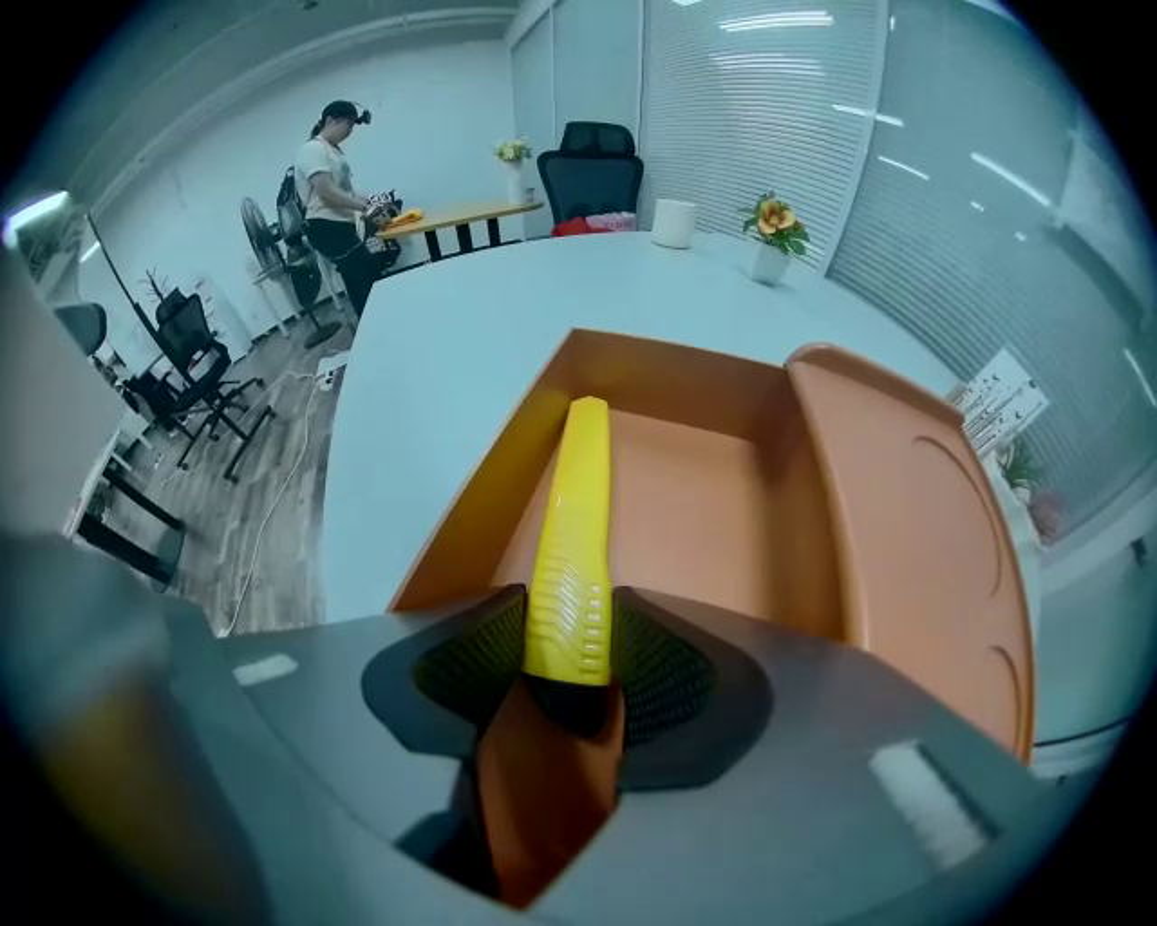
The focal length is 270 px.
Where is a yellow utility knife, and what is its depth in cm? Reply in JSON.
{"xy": [572, 539], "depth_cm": 10.9}
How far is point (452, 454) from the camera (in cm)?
16.1
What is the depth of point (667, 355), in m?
0.135
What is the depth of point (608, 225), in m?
1.035
